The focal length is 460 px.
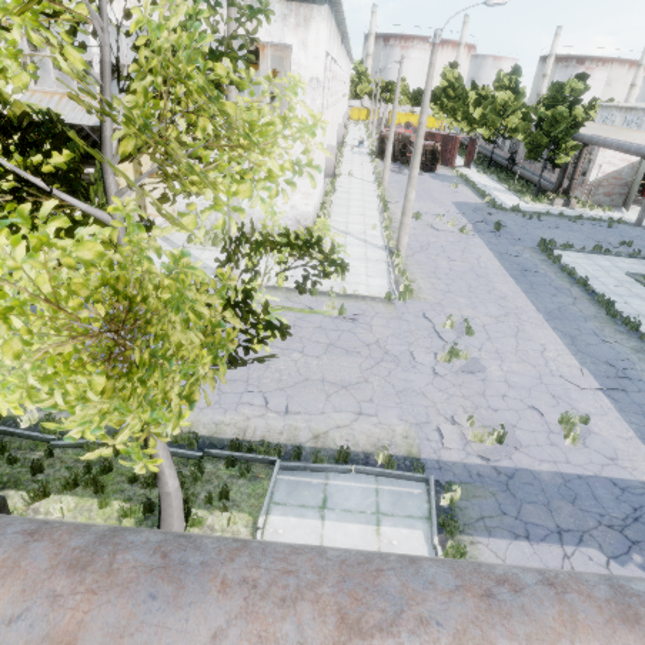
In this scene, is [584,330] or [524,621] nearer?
[524,621]

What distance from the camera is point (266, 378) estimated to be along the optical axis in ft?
39.0

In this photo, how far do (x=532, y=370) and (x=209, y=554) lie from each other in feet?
44.3

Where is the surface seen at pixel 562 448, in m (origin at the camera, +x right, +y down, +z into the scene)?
(5.59, 2.94, 10.31)

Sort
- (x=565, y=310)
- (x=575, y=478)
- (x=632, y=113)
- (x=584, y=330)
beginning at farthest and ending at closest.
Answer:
1. (x=632, y=113)
2. (x=565, y=310)
3. (x=584, y=330)
4. (x=575, y=478)

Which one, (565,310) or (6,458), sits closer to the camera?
(6,458)

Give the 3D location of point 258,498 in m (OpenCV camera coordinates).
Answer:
(-1.17, 3.29, 8.45)

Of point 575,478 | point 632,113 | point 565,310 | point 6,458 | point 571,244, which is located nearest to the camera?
point 6,458

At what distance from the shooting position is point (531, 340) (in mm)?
15033

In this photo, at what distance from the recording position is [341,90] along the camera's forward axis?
46.9 metres

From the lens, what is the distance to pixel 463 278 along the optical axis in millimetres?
19620

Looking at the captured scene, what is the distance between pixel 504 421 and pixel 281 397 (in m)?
5.48

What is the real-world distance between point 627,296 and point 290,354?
51.7 feet

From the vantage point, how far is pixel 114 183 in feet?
16.8

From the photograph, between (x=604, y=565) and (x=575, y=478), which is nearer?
(x=604, y=565)

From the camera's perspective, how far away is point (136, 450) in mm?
4632

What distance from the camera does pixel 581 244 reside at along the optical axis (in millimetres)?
26345

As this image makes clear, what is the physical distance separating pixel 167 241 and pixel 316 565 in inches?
811

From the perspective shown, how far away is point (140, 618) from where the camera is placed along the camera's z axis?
1.43 metres

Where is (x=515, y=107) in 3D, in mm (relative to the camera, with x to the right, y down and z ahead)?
(19363, -21363, 45504)

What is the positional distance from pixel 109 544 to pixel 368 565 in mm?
926

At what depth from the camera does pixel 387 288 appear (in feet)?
58.7

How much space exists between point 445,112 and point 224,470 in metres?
65.6
